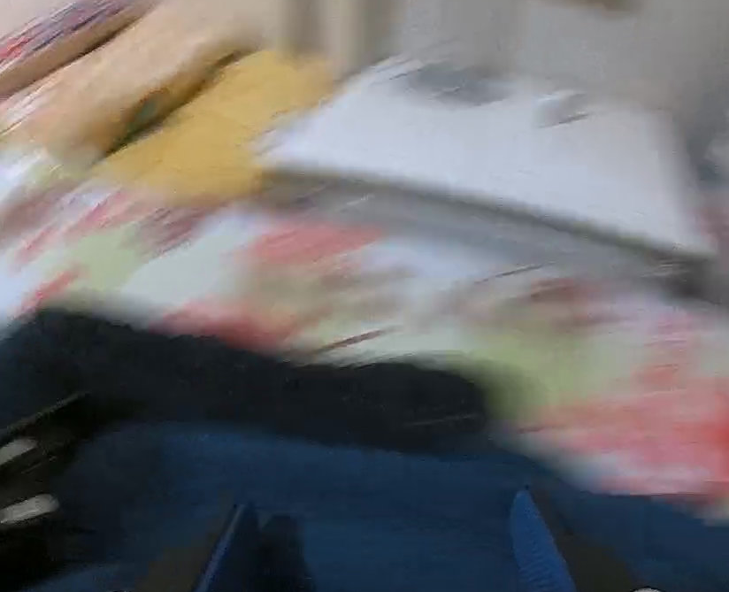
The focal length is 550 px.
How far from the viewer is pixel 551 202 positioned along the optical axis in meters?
0.559

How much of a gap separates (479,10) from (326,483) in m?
0.854

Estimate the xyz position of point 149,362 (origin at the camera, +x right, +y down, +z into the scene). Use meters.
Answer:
(-0.073, 0.021, 0.176)

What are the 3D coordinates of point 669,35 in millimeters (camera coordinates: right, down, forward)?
(469, -429, 699)

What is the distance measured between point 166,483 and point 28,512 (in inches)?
1.59

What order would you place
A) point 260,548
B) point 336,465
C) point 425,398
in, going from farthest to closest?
point 425,398 → point 336,465 → point 260,548

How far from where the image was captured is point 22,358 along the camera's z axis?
6.45 inches

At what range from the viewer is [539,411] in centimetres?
19.9

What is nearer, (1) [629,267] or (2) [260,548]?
(2) [260,548]

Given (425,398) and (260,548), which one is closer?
(260,548)

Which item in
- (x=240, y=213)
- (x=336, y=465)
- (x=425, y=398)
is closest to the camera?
(x=336, y=465)

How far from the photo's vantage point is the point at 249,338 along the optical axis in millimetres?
226

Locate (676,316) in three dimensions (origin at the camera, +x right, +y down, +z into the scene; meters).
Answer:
(0.152, 0.006, 0.238)

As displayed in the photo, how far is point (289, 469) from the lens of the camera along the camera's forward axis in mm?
136

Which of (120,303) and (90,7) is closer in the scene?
(120,303)

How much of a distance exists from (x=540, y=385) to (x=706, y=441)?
76mm

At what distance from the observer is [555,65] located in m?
0.805

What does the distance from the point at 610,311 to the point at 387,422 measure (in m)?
0.138

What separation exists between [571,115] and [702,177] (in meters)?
0.215

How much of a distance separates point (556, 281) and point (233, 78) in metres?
0.706

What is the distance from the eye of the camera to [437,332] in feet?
0.748

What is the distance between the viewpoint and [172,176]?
0.624 m

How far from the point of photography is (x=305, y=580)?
0.109 metres
